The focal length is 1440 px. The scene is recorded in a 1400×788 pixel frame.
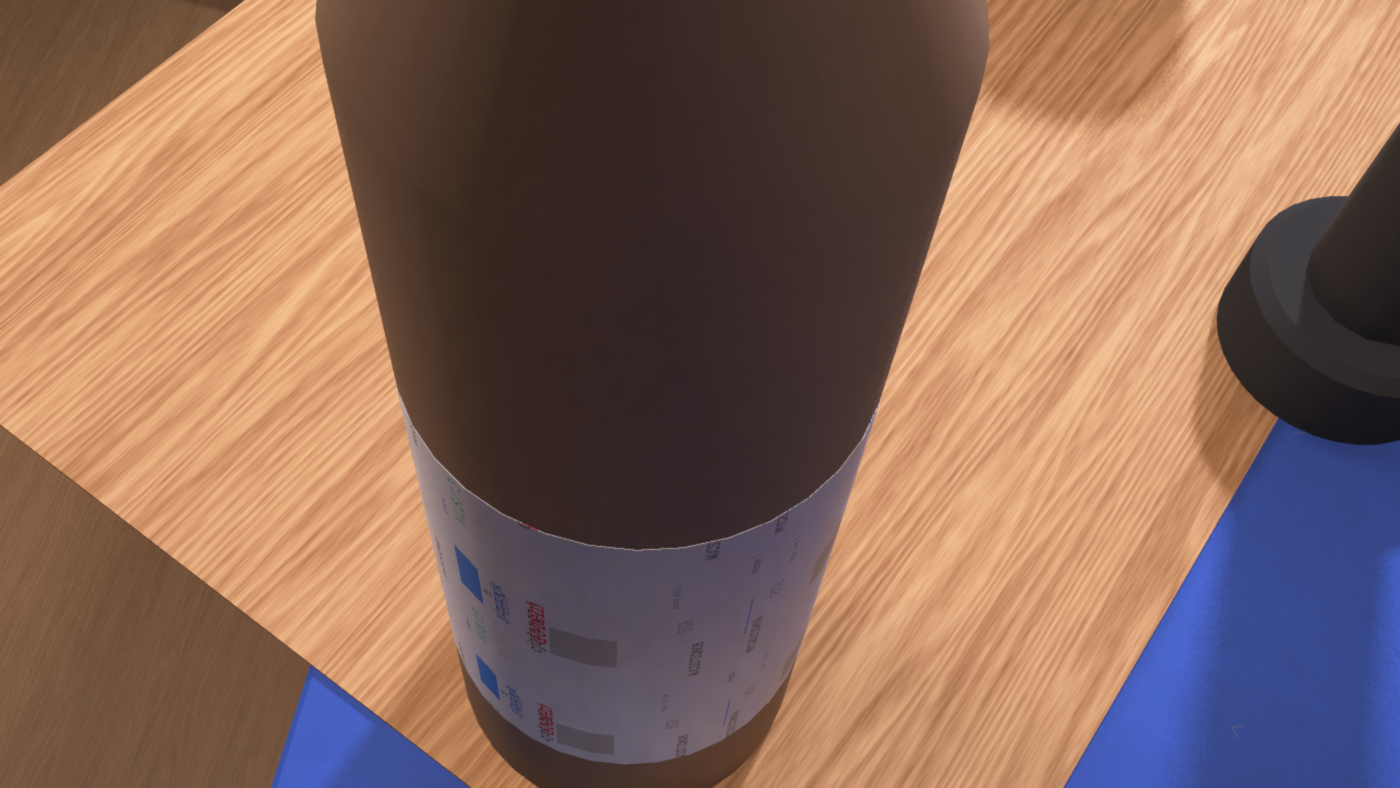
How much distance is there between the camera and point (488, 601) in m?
0.27

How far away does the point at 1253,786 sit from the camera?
37.9 cm

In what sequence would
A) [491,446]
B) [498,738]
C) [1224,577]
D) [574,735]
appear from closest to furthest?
[491,446]
[574,735]
[498,738]
[1224,577]

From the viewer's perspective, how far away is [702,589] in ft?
0.82

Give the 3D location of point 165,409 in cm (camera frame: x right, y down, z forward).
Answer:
(-15.5, 0.4, 41.6)

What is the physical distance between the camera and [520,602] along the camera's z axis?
0.26 meters

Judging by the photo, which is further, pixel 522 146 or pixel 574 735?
pixel 574 735

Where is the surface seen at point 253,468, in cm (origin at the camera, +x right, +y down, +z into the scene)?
(-12.7, 2.1, 40.8)

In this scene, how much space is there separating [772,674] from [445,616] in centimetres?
10.9

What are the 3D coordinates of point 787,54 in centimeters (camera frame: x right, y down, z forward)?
(1.0, -3.7, 15.6)

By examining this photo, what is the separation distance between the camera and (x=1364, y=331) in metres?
0.41

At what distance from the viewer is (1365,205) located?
1.281 feet

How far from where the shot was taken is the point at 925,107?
172 millimetres

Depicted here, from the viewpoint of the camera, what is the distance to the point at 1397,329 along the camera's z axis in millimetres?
405

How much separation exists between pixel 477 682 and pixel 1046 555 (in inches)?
6.68

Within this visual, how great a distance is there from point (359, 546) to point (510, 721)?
0.09 m

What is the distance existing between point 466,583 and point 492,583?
0.60 inches

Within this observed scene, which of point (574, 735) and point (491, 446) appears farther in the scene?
point (574, 735)

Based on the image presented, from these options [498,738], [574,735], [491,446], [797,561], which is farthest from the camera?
[498,738]

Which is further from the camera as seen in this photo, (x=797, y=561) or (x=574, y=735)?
(x=574, y=735)

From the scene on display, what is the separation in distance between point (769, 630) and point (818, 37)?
6.11 inches

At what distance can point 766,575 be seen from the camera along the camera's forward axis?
25.7 centimetres

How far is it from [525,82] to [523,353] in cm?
4.2
